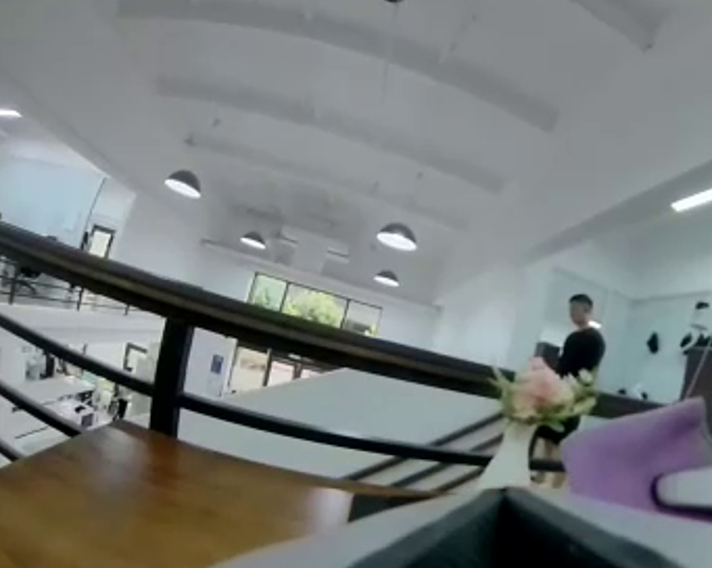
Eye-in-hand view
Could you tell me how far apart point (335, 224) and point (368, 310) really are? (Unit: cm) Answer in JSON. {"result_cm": 178.2}
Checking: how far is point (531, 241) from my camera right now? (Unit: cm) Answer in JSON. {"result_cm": 288.0}
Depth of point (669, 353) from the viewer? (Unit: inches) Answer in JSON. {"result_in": 100.1}
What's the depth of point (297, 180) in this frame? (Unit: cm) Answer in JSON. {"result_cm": 588.3}
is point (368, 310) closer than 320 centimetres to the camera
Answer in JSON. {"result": false}
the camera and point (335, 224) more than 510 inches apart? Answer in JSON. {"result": false}
